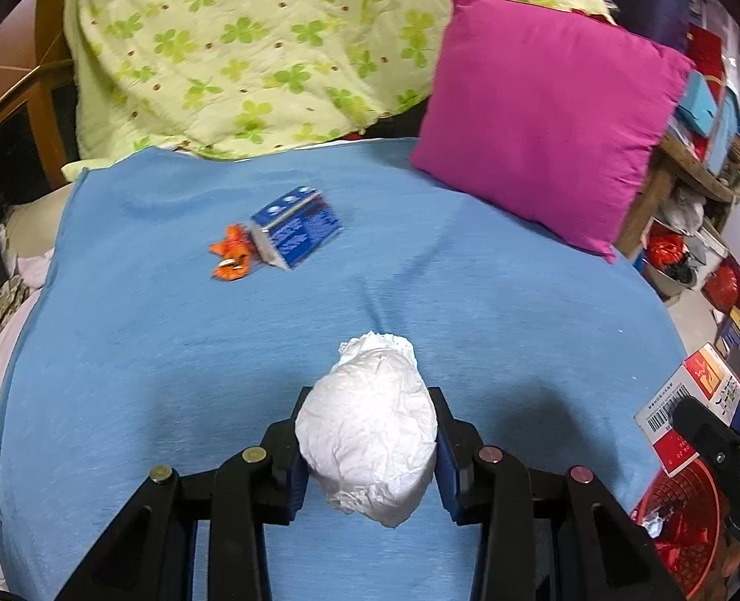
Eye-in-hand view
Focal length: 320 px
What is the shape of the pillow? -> Roughly square
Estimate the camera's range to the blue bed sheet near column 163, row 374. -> about 24 cm
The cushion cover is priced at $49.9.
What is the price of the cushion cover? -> $49.9
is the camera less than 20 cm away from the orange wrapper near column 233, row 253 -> no
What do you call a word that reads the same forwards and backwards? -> A word that reads the same both ways is called a palindrome.
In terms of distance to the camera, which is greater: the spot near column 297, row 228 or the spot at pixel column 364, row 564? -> the spot near column 297, row 228
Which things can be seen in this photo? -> A pillow, a blue sheet, a patterned yellow-green cloth, small boxes, an orange wrapper, a crumpled white wad, a red basket and a black gripper are in view.
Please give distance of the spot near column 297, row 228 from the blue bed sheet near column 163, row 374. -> about 20 cm
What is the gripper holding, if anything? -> A crumpled white wad
